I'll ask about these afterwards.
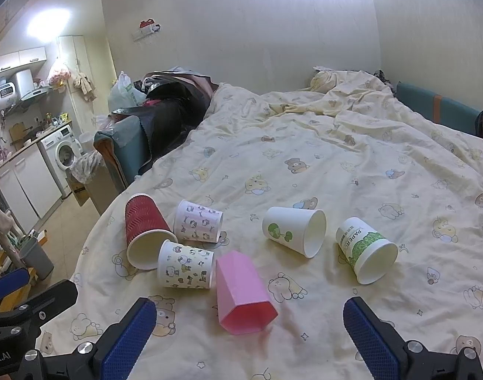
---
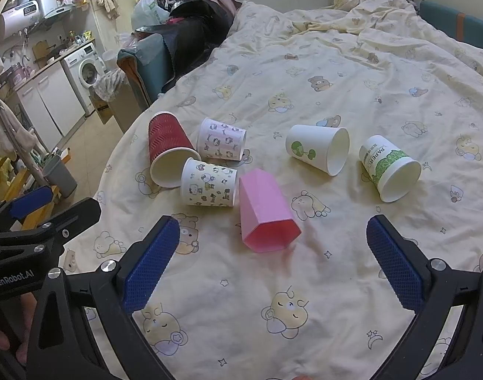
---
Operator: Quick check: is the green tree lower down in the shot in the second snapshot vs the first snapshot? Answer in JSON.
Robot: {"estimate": "no"}
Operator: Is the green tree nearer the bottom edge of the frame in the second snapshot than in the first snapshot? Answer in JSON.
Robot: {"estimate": "no"}
